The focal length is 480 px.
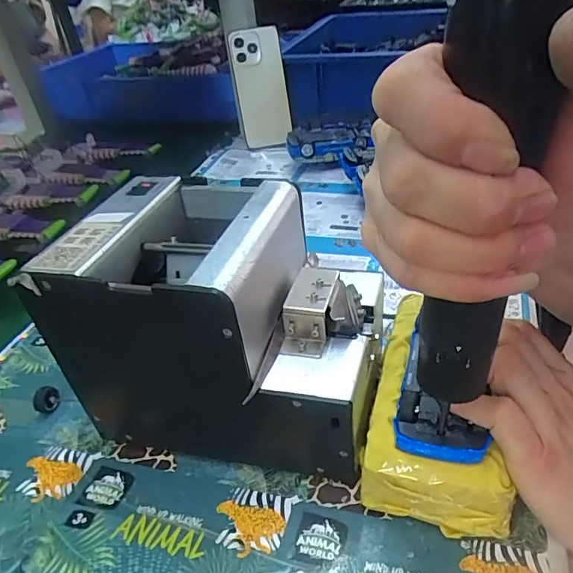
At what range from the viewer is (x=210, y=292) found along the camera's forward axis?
0.22m

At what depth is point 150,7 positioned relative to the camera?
6.019 feet

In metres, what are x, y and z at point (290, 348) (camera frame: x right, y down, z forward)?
(0.003, 0.037, 0.276)

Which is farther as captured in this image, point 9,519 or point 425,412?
point 9,519

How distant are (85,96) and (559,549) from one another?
3.645 feet

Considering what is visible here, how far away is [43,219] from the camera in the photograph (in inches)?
24.78

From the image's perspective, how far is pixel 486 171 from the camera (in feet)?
0.50

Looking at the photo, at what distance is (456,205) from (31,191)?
0.70 metres

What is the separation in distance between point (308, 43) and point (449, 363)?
2.854 ft

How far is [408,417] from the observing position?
0.839 feet

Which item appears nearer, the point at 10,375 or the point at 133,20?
the point at 10,375

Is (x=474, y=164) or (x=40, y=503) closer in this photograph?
(x=474, y=164)

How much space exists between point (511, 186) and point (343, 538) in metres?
0.21

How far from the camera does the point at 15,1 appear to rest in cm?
181.2

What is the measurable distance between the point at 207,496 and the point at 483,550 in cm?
16.7

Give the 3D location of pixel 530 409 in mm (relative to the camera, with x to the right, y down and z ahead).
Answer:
(125, 63, 232)

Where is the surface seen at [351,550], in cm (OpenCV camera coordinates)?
(3.7, 15.0, 25.4)

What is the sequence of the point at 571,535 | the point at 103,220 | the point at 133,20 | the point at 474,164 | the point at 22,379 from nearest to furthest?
the point at 474,164 < the point at 571,535 < the point at 103,220 < the point at 22,379 < the point at 133,20

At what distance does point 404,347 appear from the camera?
325 mm

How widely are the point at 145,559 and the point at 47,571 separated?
0.06 metres

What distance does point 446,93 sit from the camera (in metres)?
0.15

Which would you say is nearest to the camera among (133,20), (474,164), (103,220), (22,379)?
(474,164)

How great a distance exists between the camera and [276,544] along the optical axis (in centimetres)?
26.1
